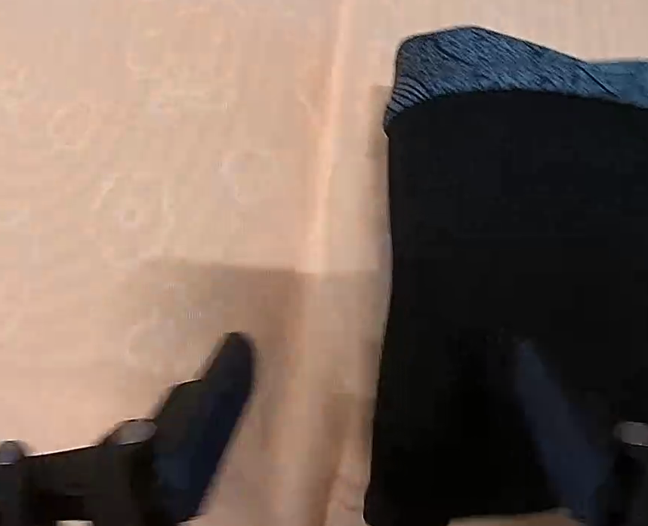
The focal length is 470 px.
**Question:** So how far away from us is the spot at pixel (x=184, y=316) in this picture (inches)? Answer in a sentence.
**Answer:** It's about 8.8 inches away.

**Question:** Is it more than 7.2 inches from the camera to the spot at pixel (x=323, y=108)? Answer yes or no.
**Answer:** yes

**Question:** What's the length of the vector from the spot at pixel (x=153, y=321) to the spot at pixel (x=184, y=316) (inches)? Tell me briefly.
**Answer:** Best guess: 0.7 inches.

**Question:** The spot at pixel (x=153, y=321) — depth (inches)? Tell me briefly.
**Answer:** Close to 8.7 inches.

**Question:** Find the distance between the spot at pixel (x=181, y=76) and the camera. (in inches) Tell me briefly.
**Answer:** Close to 9.5 inches.

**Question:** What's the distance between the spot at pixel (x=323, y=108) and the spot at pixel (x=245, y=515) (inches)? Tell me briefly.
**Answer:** About 8.7 inches, straight-line.

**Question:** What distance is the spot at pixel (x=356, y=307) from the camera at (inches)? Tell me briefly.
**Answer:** Approximately 8.9 inches.

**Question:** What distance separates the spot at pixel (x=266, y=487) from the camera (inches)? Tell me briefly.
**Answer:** Approximately 8.6 inches.

